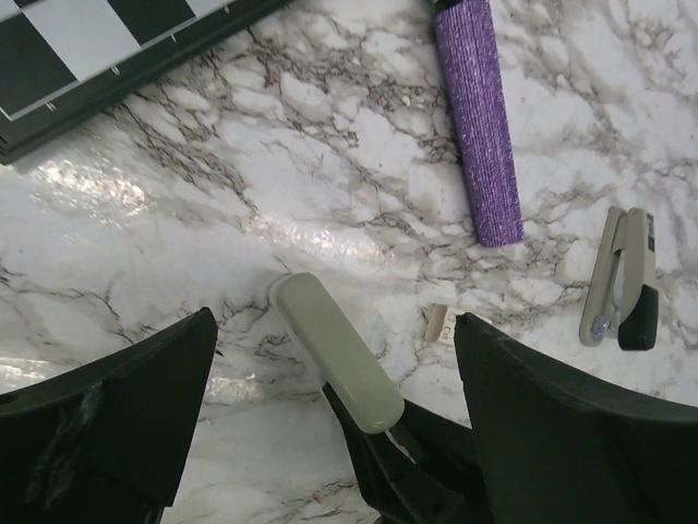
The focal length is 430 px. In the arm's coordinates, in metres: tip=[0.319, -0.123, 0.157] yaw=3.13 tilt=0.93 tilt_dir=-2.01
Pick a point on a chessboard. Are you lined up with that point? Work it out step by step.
Chessboard: pixel (73, 55)
Where the gripper would land, going straight down: (232, 285)
Gap right in the image ≈ -0.082 m
Gap up in the image ≈ 0.119 m
Image right, in the arm's axes = (cos(yaw), sin(yaw)) = (cos(3.13), sin(3.13)) = (-1.000, 0.012)
Image up, in the arm's axes = (-sin(yaw), cos(yaw)) = (-0.012, -1.000)
Move = gap right × image right + gap up × image up = -0.082 × (-1.000, 0.012) + 0.119 × (-0.012, -1.000) = (0.081, -0.120) m
Target = tip + move = (0.319, -0.123) + (0.081, -0.120) = (0.400, -0.243) m
Length of the move = √(0.081² + (-0.120)²) = 0.145 m
Lined up (within 0.02 m)? 0.145 ≥ 0.02, so no
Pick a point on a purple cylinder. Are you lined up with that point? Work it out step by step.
Purple cylinder: pixel (464, 26)
Where the gripper would land, going straight down: (232, 285)
Gap right in the image ≈ 0.154 m
Gap up in the image ≈ 0.180 m
Image right, in the arm's axes = (cos(yaw), sin(yaw)) = (cos(3.13), sin(3.13)) = (-1.000, 0.012)
Image up, in the arm's axes = (-sin(yaw), cos(yaw)) = (-0.012, -1.000)
Move = gap right × image right + gap up × image up = 0.154 × (-1.000, 0.012) + 0.180 × (-0.012, -1.000) = (-0.156, -0.178) m
Target = tip + move = (0.319, -0.123) + (-0.156, -0.178) = (0.163, -0.301) m
Length of the move = √((-0.156)² + (-0.178)²) = 0.237 m
Lined up (within 0.02 m)? 0.237 ≥ 0.02, so no
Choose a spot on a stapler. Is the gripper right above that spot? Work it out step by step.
Stapler: pixel (628, 319)
Where the gripper would land, going straight down: (232, 285)
Gap right in the image ≈ 0.372 m
Gap up in the image ≈ -0.048 m
Image right, in the arm's axes = (cos(yaw), sin(yaw)) = (cos(3.13), sin(3.13)) = (-1.000, 0.012)
Image up, in the arm's axes = (-sin(yaw), cos(yaw)) = (-0.012, -1.000)
Move = gap right × image right + gap up × image up = 0.372 × (-1.000, 0.012) + (-0.048) × (-0.012, -1.000) = (-0.371, 0.052) m
Target = tip + move = (0.319, -0.123) + (-0.371, 0.052) = (-0.052, -0.071) m
Length of the move = √((-0.371)² + 0.052²) = 0.375 m
Lined up (within 0.02 m)? 0.375 ≥ 0.02, so no
